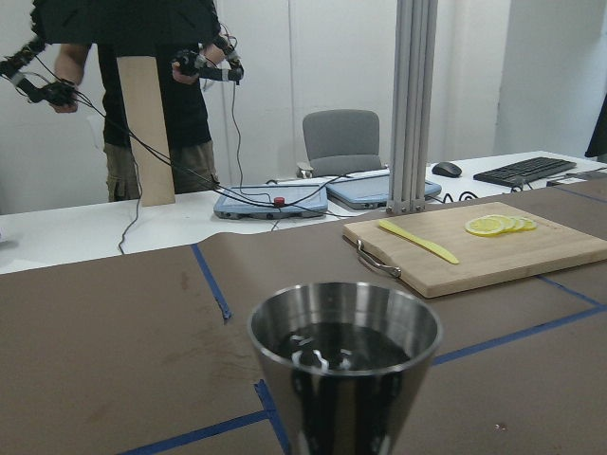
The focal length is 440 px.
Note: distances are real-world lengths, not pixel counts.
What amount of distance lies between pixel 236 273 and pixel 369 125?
1986mm

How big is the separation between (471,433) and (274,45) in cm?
252.3

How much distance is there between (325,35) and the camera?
263.5cm

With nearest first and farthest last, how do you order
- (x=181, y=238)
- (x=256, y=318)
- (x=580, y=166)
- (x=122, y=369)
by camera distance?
(x=256, y=318) → (x=122, y=369) → (x=181, y=238) → (x=580, y=166)

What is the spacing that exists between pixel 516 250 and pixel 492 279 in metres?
0.091

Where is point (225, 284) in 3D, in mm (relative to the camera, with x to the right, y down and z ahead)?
(-103, 72, 578)

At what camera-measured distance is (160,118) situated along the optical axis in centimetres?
120.6

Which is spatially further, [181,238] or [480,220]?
[181,238]

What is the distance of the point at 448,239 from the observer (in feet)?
2.174

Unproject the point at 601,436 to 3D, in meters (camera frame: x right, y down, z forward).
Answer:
(0.226, 0.157, 0.332)

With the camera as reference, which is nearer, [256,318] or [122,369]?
[256,318]

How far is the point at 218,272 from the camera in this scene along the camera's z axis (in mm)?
612

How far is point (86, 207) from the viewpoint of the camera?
1.269 m

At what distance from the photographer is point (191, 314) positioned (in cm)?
51.1

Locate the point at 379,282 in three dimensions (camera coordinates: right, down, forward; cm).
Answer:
(9.8, 6.9, 57.2)

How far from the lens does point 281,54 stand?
256.6 centimetres

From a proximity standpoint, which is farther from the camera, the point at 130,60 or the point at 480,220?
the point at 130,60

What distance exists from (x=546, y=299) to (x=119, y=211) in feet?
3.492

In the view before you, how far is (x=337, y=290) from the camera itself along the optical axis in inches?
10.03

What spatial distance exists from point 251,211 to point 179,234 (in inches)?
7.34

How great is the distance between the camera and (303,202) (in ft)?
3.797

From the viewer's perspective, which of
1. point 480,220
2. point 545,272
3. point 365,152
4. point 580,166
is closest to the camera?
point 545,272

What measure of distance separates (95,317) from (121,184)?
1187mm
